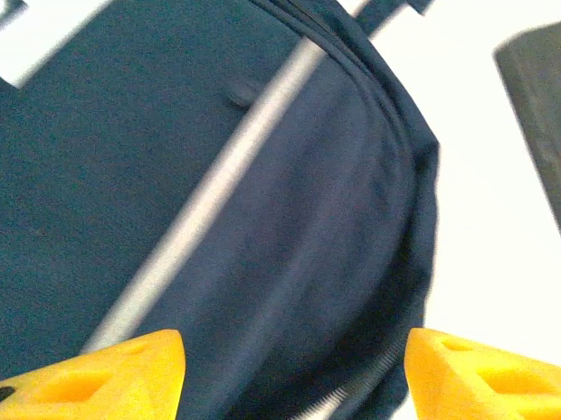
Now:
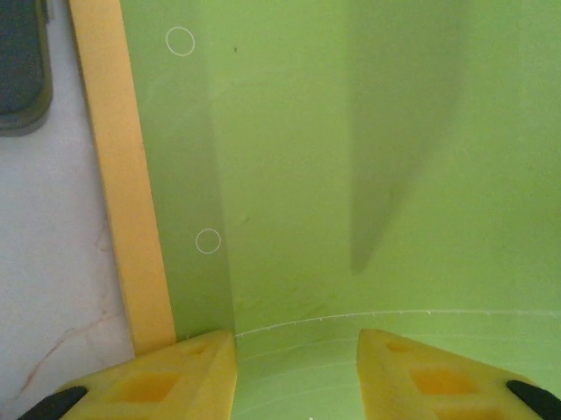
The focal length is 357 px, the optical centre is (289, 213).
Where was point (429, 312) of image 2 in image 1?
out of view
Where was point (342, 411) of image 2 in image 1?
out of view
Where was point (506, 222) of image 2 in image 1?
out of view
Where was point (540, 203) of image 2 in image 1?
out of view
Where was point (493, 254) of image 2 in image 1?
out of view
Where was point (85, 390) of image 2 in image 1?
on the gripper
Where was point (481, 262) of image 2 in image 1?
out of view
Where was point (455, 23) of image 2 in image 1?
out of view
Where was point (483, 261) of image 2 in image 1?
out of view
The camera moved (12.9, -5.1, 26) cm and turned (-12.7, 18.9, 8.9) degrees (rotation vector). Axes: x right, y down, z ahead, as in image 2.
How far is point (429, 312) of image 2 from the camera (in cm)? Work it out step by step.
Match in image 1: out of view, so can't triangulate
Depth ≈ 11.3 cm
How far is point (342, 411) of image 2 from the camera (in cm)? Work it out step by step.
Match in image 1: out of view, so can't triangulate
Depth ≈ 10.9 cm
